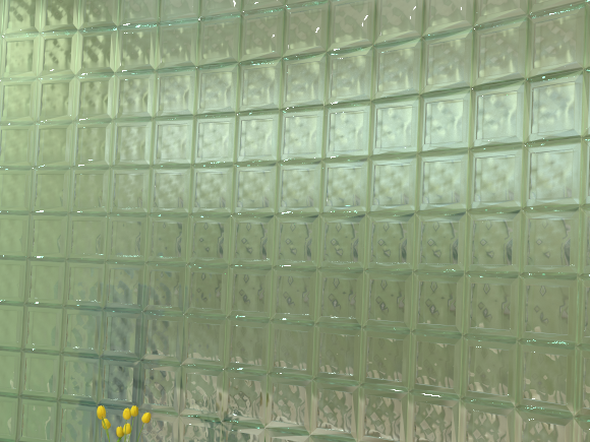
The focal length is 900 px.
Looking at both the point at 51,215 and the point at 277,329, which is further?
the point at 51,215

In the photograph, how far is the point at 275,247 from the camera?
340 centimetres

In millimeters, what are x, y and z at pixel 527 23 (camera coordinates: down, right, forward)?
(-606, 711, 2847)

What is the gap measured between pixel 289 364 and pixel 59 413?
3.61ft

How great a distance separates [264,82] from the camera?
137 inches

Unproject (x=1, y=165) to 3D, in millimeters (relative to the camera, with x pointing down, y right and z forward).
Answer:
(-250, -1305, 3938)

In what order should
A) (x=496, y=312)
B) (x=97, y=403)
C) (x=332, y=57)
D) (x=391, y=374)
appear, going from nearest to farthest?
1. (x=496, y=312)
2. (x=391, y=374)
3. (x=332, y=57)
4. (x=97, y=403)

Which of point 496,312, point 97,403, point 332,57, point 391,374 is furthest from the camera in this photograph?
point 97,403

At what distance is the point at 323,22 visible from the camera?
337 cm

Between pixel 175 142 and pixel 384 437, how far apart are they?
4.71 ft

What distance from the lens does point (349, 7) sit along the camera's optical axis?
10.9ft

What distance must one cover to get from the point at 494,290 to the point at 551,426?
17.4 inches

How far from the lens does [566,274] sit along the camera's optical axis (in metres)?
2.67

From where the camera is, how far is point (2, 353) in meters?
3.86

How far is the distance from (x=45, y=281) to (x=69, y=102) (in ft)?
2.58

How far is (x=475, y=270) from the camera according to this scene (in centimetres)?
290

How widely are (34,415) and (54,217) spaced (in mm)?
854

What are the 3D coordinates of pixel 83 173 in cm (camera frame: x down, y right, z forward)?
(-20, -90, 380)

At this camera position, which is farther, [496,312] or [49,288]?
[49,288]

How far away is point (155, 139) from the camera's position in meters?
3.69

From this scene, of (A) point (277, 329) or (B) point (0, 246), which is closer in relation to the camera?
(A) point (277, 329)

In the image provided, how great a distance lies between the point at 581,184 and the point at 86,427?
221 centimetres

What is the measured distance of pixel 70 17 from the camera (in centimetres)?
389
